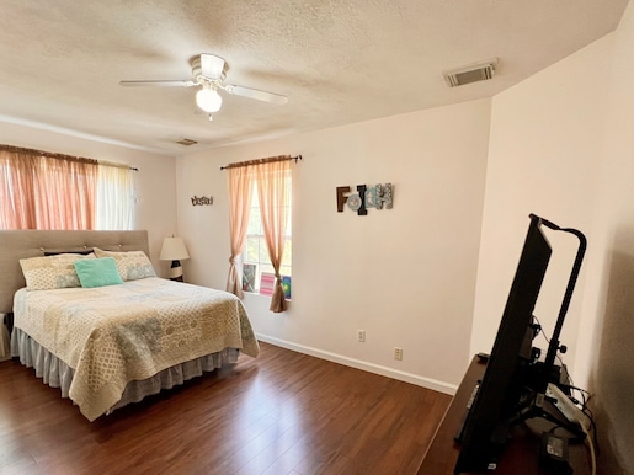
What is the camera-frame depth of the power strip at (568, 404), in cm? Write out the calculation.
Edges: (547, 387), (588, 428)
Physical size across the line of sight ≈ 20.7 cm
Size in pixels = √((588 - 547)² + (428 - 387)²) = 58 px
Focal length ≈ 310 px
Distance = focal length · physical size / size in pixels = 310 · 20.7 / 58 = 110.6 cm
